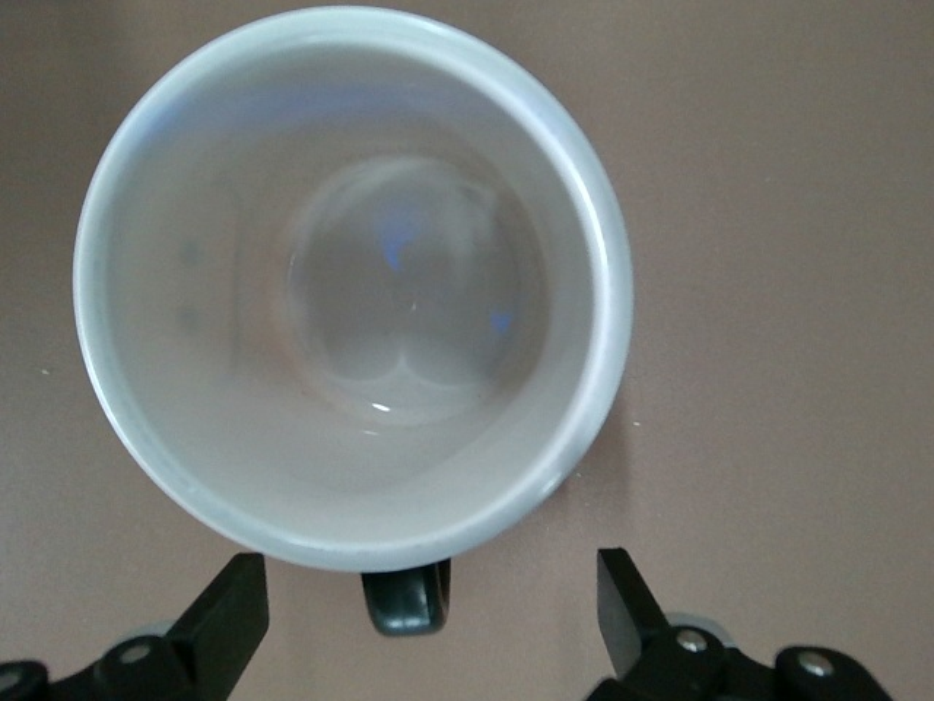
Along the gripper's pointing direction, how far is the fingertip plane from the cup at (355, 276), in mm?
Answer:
24 mm
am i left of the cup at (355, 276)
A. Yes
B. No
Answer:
B
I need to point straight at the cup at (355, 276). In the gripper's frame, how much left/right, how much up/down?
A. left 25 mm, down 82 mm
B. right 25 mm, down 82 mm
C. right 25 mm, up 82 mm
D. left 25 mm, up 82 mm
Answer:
D
